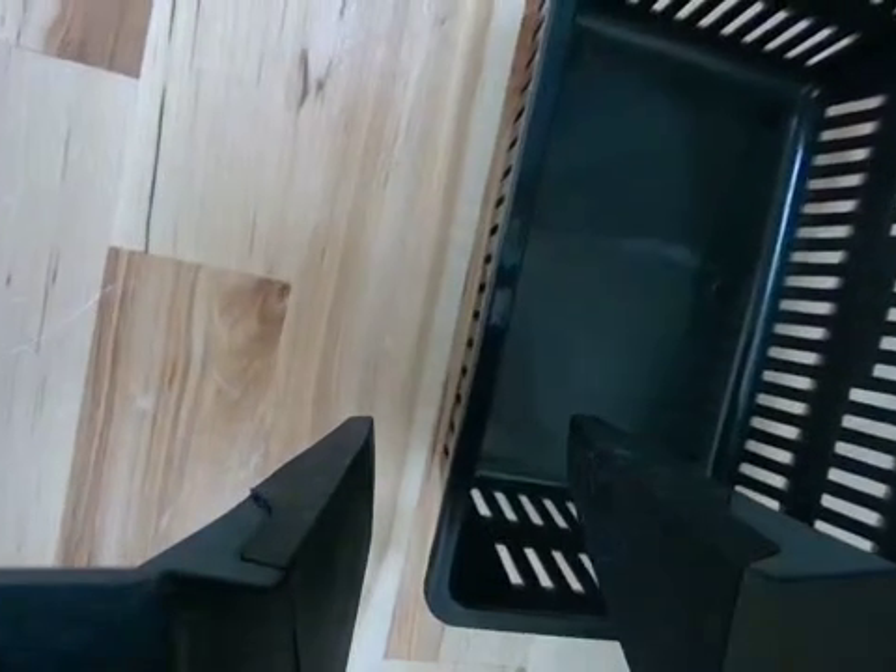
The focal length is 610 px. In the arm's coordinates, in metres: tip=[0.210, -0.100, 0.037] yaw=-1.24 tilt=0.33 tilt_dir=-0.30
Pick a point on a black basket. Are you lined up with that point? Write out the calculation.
Black basket: pixel (749, 260)
Going straight down, the gripper lands at: (474, 441)
Gap right in the picture ≈ 0.097 m
Gap up in the picture ≈ 0.036 m
Picture right, in the arm's axes = (cos(yaw), sin(yaw)) = (cos(-1.24), sin(-1.24)) = (0.325, -0.946)
Picture up, in the arm's axes = (-sin(yaw), cos(yaw)) = (0.946, 0.325)
Move = gap right · picture right + gap up · picture up = 0.097 · (0.325, -0.946) + 0.036 · (0.946, 0.325) = (0.066, -0.080) m
Target = tip + move = (0.210, -0.100) + (0.066, -0.080) = (0.276, -0.180) m
Distance to move = √(0.066² + (-0.080)²) = 0.104 m
Lined up (within 0.02 m)? 0.104 ≥ 0.02, so no
